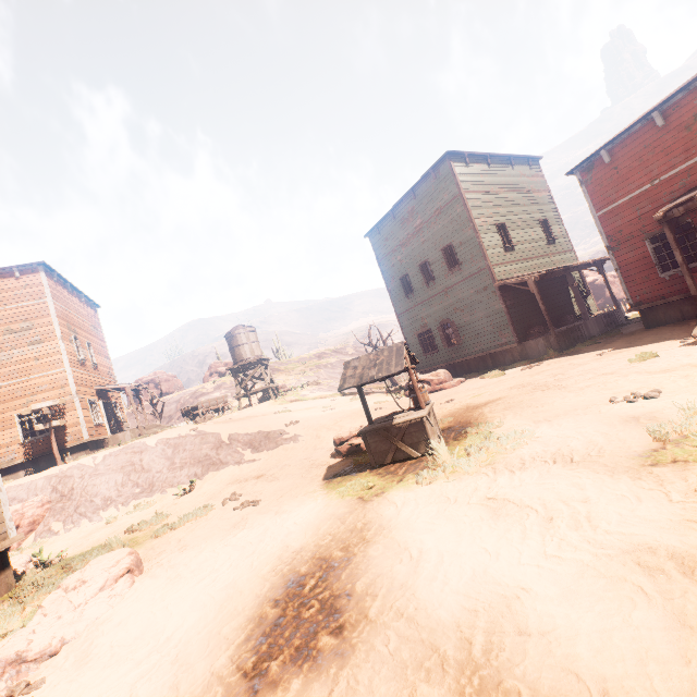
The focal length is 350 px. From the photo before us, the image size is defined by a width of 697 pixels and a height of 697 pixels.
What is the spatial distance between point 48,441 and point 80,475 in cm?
680

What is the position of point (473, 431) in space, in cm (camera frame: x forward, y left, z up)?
(740, -265, -177)

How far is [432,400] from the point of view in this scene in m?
14.9

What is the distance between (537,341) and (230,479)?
1419 centimetres

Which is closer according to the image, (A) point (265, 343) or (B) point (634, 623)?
(B) point (634, 623)

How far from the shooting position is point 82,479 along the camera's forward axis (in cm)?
1343

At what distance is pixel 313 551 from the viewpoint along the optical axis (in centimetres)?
454

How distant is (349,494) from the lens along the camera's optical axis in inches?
245

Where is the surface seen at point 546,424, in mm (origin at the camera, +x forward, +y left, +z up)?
(6160, -3494, -1338)

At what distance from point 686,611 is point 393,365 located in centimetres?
532

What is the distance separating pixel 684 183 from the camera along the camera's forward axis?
37.6 feet

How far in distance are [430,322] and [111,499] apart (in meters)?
17.7

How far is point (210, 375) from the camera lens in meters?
49.8

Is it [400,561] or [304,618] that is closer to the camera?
[304,618]

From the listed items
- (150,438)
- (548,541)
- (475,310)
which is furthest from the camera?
(475,310)

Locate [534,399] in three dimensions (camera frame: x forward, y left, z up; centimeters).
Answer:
(845, -450, -123)

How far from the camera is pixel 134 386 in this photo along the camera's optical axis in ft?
73.3

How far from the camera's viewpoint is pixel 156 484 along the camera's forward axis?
12977 millimetres

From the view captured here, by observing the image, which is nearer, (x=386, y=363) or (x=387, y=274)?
(x=386, y=363)

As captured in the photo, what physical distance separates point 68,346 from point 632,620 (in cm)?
2486

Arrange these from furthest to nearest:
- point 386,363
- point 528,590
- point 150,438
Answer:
point 150,438
point 386,363
point 528,590

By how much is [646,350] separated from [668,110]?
822 centimetres

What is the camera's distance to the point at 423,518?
14.3 feet
